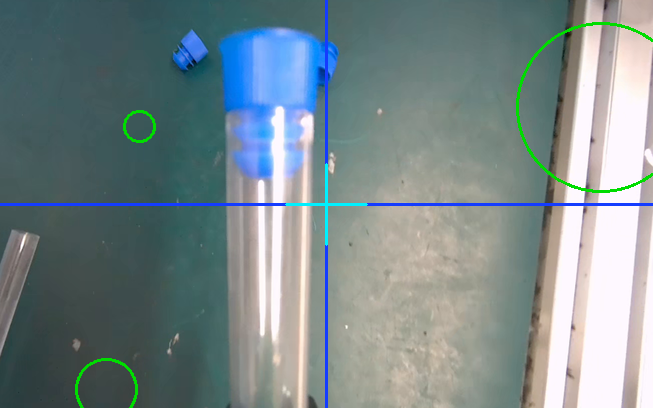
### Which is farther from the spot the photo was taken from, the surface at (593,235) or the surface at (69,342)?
the surface at (593,235)

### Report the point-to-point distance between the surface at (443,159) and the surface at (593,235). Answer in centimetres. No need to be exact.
9cm

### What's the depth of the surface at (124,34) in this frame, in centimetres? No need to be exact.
21cm

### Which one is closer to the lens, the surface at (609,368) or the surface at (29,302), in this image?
the surface at (29,302)

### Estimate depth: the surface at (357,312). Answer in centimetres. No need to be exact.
20cm

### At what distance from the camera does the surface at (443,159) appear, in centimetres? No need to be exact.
22cm

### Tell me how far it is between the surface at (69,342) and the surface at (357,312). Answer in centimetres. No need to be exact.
17cm

